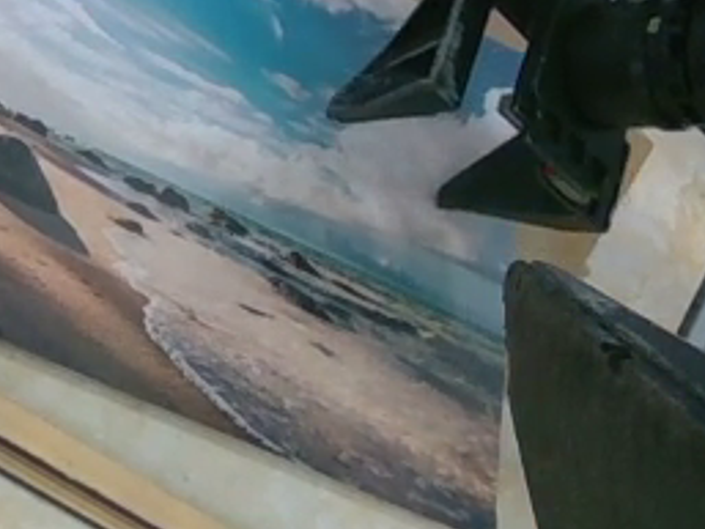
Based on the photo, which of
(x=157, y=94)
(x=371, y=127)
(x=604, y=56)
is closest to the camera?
(x=604, y=56)

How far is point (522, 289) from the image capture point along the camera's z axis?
0.148 meters

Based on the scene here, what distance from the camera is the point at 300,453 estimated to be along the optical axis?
52.6 cm

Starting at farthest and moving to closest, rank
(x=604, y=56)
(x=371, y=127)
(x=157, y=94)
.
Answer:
(x=371, y=127), (x=157, y=94), (x=604, y=56)

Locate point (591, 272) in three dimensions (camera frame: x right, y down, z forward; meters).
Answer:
(0.126, 0.003, 0.676)

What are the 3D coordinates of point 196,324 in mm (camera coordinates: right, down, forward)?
(-70, 26, 524)

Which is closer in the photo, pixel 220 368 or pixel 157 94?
pixel 220 368

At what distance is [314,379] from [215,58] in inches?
6.70

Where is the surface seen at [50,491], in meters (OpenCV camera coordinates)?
(-0.118, 0.088, 0.459)

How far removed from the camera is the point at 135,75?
22.19 inches

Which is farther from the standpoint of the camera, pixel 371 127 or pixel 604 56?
pixel 371 127

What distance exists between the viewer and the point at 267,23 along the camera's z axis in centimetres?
62.3

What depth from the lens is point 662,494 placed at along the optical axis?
0.110 m

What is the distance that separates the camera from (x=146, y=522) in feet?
1.529

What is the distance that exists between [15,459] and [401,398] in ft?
0.623

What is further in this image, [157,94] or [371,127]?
[371,127]

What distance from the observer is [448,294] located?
61.1 cm

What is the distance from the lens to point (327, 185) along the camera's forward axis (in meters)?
0.598

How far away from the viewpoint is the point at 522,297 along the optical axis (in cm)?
14.7

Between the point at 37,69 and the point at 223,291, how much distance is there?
134 millimetres

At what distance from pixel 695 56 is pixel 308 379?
21.2cm

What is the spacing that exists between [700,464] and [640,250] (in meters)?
0.617

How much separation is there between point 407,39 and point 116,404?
0.211 m
